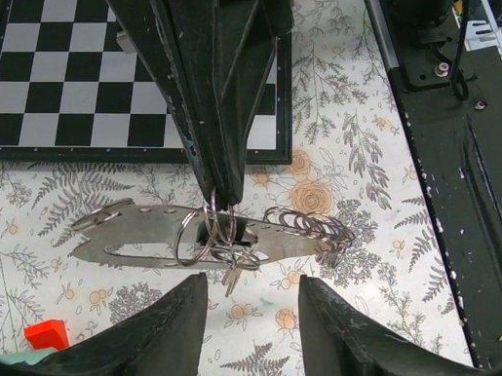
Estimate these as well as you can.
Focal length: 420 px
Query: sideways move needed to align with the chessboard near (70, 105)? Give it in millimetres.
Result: Left: 181 mm.
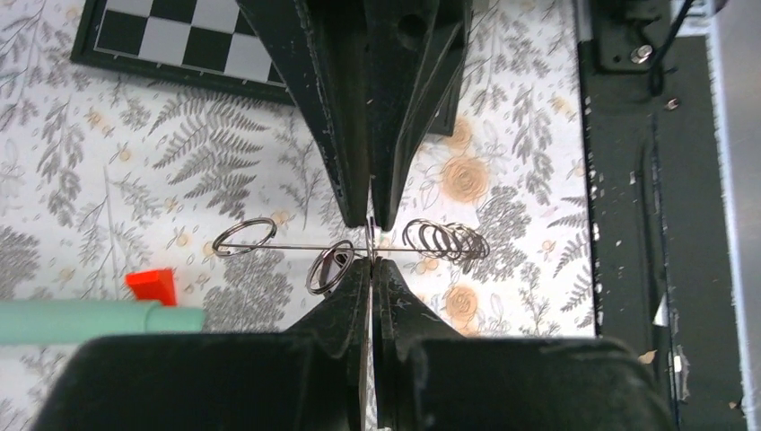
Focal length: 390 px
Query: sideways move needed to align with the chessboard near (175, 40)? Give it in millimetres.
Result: Left: 169 mm.
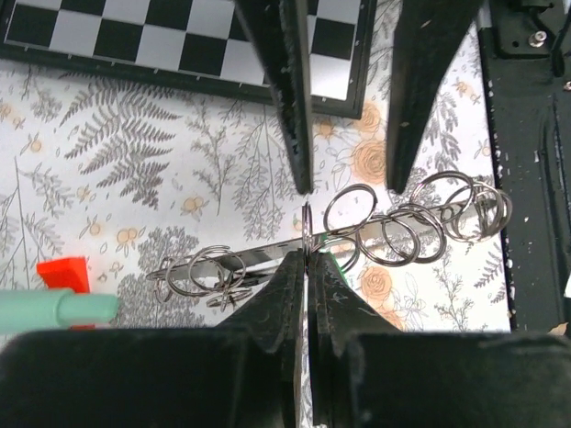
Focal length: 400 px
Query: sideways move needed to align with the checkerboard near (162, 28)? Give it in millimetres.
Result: Left: 129 mm.
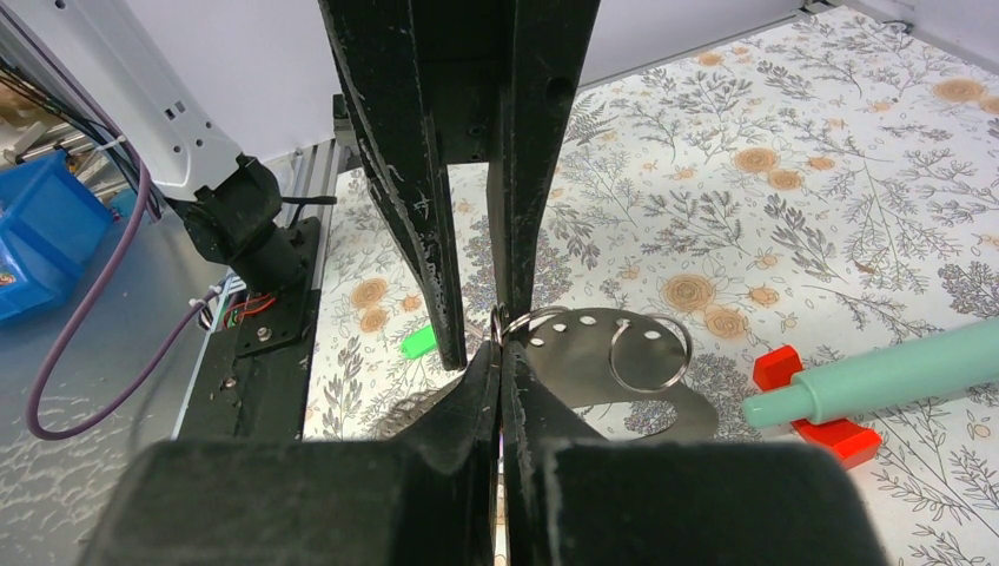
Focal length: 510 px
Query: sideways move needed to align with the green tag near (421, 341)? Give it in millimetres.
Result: Left: 72 mm.
